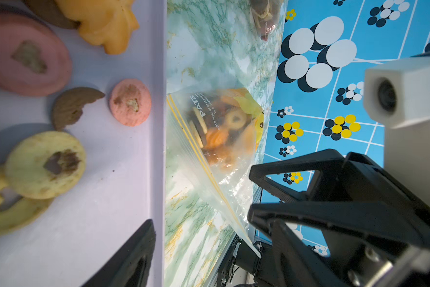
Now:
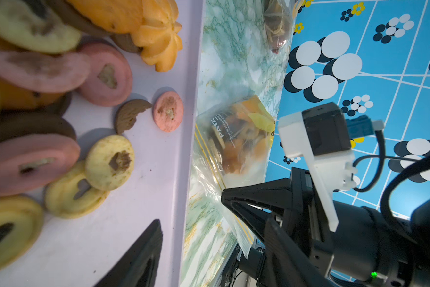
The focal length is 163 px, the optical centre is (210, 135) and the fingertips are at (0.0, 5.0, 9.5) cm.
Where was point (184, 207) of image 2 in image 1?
[161, 210]
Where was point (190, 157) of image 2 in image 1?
[163, 154]
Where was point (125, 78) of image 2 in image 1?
[59, 60]
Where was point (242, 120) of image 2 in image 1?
[228, 105]
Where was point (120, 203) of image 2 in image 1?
[74, 210]
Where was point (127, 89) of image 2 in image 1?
[64, 74]
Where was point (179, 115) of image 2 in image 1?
[146, 107]
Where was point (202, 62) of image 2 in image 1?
[174, 46]
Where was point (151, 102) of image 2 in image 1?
[104, 91]
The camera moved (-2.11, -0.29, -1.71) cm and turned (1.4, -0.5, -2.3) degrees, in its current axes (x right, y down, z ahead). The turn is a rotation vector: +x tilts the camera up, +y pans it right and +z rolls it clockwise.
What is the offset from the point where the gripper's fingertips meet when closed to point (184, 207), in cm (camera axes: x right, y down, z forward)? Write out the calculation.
Match in image 1: (161, 210)
Lens distortion: small
Without the rotation = (161, 210) rotated by (-1.4, 0.5, 2.3) degrees = (159, 213)
Parallax in x = 159 - 184 = -25 px
Pixels from centre = 159 - 210 = -51 px
Depth = (focal length * move right - pixels from centre * move ahead) / parallax = (163 * (-2.11) - (-51) * (-1.71)) / (-25) = (-343.93 - 87.21) / (-25) = -431.14 / (-25) = 17.2 cm
Right of the camera ≈ -2.7 cm
Down from the camera ≈ 7.1 cm
From the fingertips = (right, down, depth) - fingertips = (-2.7, 7.1, 17.2) - (0.0, 5.0, 9.5) = (-2.7, 2.1, 7.7) cm
Would the fingertips close on that exact spot? no
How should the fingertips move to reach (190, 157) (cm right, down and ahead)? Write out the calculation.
Match in image 1: (163, 154)
Lens distortion: small
Without the rotation = (163, 154) rotated by (-1.4, 0.5, 2.3) degrees = (164, 156)
Parallax in x = 164 - 190 = -26 px
Pixels from centre = 164 - 210 = -46 px
Depth = (focal length * move right - pixels from centre * move ahead) / parallax = (163 * (-2.11) - (-46) * (-1.71)) / (-26) = (-343.93 - 78.66) / (-26) = -422.59 / (-26) = 16.3 cm
Right of the camera ≈ -2.0 cm
Down from the camera ≈ 2.0 cm
From the fingertips = (right, down, depth) - fingertips = (-2.0, 2.0, 16.3) - (0.0, 5.0, 9.5) = (-2.0, -3.0, 6.8) cm
Would the fingertips close on that exact spot? no
